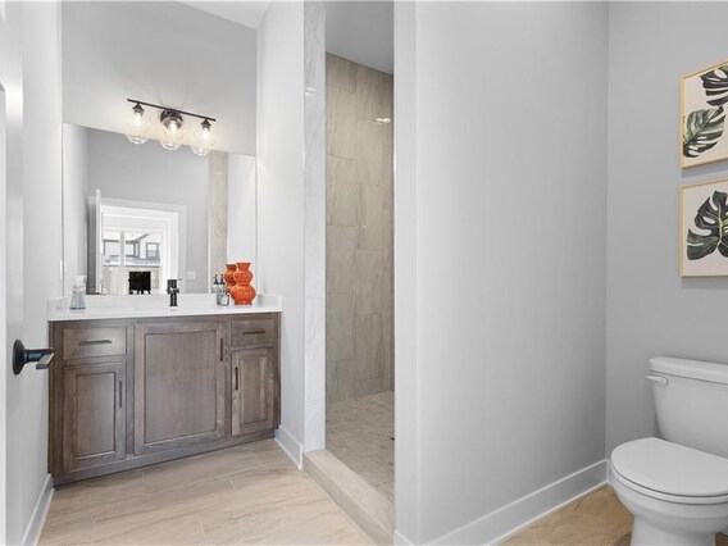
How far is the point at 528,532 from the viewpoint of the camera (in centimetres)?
169

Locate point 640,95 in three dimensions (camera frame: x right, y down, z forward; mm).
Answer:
(1363, -876, 2016)

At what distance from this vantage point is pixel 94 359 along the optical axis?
6.74 feet

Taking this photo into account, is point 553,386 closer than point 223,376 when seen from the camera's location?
Yes

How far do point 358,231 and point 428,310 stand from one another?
81.3 inches

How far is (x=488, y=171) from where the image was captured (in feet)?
5.35

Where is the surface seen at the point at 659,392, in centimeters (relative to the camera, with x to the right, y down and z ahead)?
(130, 53, 179)

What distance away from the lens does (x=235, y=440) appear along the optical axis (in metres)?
2.47

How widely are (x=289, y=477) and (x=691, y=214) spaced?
7.65 feet

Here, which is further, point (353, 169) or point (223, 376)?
point (353, 169)

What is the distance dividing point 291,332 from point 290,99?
144cm

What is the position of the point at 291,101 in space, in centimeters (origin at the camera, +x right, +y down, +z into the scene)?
(-45, -105, 247)

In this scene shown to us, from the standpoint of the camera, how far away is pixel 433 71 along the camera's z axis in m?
1.47

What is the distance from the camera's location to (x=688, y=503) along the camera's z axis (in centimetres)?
128

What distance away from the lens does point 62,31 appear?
242cm

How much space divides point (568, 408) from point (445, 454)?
0.80 m

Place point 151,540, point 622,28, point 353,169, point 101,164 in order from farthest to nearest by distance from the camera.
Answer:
point 353,169, point 101,164, point 622,28, point 151,540

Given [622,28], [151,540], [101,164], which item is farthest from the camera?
[101,164]

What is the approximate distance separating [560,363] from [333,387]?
6.37 feet

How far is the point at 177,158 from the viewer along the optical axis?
278 centimetres

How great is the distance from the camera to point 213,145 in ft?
9.50

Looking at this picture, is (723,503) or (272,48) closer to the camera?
(723,503)

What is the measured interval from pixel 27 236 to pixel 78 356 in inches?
30.5
